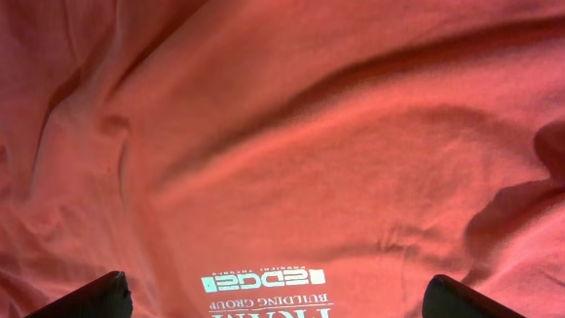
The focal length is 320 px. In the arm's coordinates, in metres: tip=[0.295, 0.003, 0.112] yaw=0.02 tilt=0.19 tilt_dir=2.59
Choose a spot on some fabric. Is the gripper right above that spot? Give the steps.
Fabric: at (281, 154)
Going straight down, the gripper lands at: (307, 167)
Gap right in the picture ≈ -0.018 m
Gap up in the picture ≈ 0.008 m
Picture right, in the arm's axes = (cos(yaw), sin(yaw)) = (cos(0.02), sin(0.02)) = (1.000, 0.020)
Picture up, in the arm's axes = (-sin(yaw), cos(yaw)) = (-0.020, 1.000)
Move = gap right × picture right + gap up × picture up = -0.018 × (1.000, 0.020) + 0.008 × (-0.020, 1.000) = (-0.018, 0.008) m
Goal = tip + move = (0.295, 0.003) + (-0.018, 0.008) = (0.277, 0.011) m
Distance to move = √((-0.018)² + 0.008²) = 0.01970 m
Lined up (within 0.02 m)? 0.01970 < 0.02, so yes
